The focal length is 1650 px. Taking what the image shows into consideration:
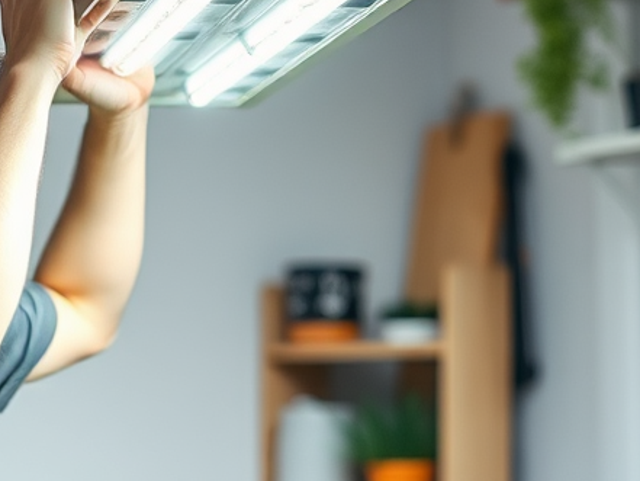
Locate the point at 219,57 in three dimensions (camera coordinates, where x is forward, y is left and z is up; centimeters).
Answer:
(145, 9, 16)

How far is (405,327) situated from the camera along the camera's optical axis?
13.4 feet

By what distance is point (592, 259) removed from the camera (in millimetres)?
3925

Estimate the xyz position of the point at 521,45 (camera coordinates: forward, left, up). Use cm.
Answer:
(422, -50, 49)

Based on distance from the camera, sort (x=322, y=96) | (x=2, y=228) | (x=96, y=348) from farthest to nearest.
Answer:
1. (x=322, y=96)
2. (x=96, y=348)
3. (x=2, y=228)

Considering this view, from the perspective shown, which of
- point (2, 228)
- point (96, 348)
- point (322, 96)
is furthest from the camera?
point (322, 96)

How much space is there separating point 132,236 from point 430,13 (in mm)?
2850

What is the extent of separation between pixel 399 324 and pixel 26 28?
2881 millimetres

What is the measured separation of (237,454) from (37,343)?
2.54 m

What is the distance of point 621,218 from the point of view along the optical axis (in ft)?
12.1

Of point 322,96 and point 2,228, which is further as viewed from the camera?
point 322,96

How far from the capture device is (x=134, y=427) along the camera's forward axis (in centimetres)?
417

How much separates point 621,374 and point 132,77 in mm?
2265

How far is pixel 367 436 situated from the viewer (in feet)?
13.4

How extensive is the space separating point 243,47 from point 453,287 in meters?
2.60

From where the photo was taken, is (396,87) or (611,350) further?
(396,87)

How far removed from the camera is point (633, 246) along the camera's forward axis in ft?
12.0

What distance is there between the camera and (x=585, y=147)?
345 cm

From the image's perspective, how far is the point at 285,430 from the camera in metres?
4.21

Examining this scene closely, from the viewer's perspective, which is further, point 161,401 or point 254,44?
point 161,401

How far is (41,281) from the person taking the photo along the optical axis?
6.20 feet

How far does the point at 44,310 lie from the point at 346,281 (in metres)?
2.41

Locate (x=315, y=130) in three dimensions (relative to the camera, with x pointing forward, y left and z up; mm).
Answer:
(4441, 13, 296)
